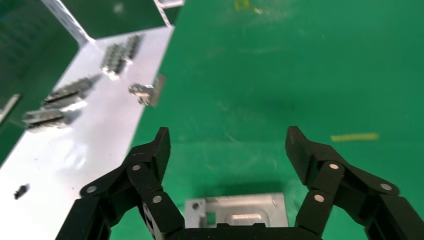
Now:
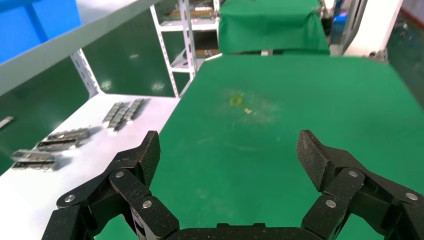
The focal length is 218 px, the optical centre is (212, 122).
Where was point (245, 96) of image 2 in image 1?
out of view
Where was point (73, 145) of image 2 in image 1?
[78, 97]
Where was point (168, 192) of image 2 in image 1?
[187, 113]
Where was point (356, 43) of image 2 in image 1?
out of view
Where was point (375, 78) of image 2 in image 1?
out of view
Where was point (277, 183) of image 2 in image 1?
[309, 78]
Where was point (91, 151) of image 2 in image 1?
[98, 99]
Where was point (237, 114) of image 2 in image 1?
[247, 16]
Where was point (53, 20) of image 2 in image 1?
out of view
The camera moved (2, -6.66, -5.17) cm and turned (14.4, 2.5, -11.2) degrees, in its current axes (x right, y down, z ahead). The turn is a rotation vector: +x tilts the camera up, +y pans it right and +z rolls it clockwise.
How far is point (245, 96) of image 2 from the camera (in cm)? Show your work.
Match in image 1: out of view, so can't triangulate
Estimated depth ≈ 62.3 cm
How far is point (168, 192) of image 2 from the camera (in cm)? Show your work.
Match in image 1: (187, 113)
Lens distortion: small
Corrected for the turn = (187, 113) rotated by (-14.4, -2.5, 11.2) degrees = (174, 162)
Disparity in y = 162 - 192 = -30 px
Pixels from centre = 162 - 122 = 40 px
Depth = (focal length * move down - pixels from centre * move ahead) / disparity = (218 * (-6.66) - 40 * (-5.17)) / (-30) = (-1451.88 - (-206.8)) / (-30) = -1245.08 / (-30) = 41.5 cm
